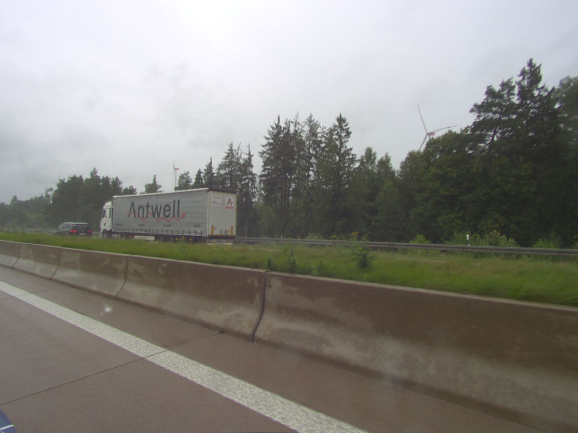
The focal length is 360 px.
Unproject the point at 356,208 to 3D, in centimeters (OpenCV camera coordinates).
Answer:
(1082, -128, 5956)

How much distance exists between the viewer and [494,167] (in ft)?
145

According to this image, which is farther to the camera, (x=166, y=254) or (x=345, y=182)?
(x=345, y=182)

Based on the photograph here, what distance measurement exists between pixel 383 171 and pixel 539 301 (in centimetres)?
6958

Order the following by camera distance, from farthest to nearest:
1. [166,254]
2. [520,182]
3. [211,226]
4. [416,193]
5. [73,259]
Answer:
[416,193]
[520,182]
[211,226]
[73,259]
[166,254]

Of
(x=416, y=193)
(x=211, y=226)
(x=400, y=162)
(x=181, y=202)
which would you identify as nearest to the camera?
(x=211, y=226)

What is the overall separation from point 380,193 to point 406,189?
5.39 m

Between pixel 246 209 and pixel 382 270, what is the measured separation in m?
18.5

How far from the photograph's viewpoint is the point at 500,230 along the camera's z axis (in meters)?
43.0

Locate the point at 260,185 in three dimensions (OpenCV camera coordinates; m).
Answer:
(-1.94, -2.01, 23.87)

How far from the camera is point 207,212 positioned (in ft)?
74.4

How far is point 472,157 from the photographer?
49423 millimetres

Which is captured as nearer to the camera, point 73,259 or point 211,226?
point 73,259

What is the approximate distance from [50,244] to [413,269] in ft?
33.4

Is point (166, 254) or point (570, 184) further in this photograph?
point (570, 184)

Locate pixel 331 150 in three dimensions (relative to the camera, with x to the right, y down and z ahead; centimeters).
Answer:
(618, -962, 5445)

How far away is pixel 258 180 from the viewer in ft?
75.5

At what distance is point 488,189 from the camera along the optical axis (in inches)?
1742

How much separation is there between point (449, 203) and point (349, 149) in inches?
615

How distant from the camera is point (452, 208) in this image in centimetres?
4930

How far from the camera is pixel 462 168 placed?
47.6 m

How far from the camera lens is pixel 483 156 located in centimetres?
4658

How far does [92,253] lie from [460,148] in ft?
179
